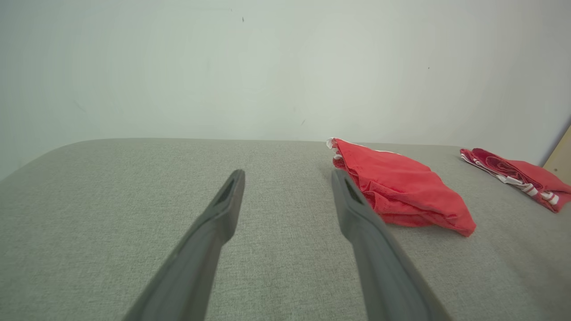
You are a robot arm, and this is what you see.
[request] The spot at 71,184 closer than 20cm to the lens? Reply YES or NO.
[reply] NO.
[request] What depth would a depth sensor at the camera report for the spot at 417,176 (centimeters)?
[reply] 26.0cm.
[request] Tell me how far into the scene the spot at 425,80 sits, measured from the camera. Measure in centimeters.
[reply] 63.6cm.
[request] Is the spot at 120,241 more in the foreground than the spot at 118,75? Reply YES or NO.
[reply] YES.
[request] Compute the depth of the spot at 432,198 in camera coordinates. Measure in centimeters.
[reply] 23.3cm.
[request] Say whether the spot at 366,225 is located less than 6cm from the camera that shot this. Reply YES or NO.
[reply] NO.
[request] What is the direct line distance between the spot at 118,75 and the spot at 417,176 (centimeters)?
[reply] 62.5cm.
